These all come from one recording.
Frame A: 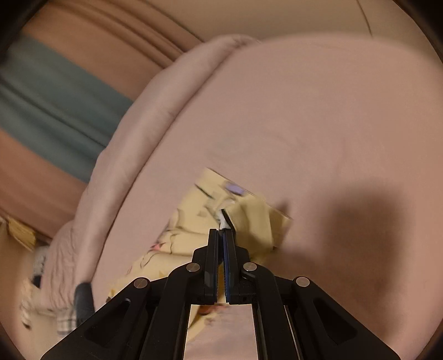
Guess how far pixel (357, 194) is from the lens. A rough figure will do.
16 centimeters

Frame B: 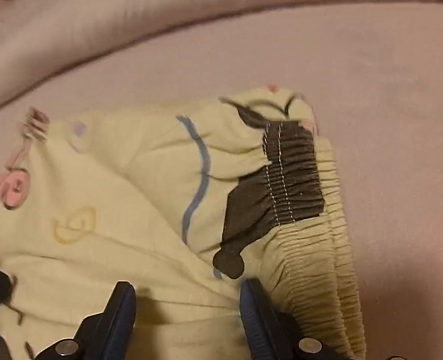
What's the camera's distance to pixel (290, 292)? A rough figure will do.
11 centimeters

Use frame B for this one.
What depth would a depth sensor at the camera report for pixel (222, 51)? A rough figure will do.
26 centimeters

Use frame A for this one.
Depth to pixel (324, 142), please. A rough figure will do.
21 centimeters

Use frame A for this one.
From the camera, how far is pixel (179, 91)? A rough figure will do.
50 centimeters

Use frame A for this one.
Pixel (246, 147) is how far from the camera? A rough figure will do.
29 centimeters

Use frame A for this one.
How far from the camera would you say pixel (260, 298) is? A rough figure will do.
6 centimeters

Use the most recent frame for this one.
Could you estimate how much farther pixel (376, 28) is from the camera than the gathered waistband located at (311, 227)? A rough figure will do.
10 centimeters

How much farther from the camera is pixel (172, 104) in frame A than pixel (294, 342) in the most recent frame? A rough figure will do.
43 centimeters

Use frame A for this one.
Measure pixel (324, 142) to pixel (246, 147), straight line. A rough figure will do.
13 centimeters

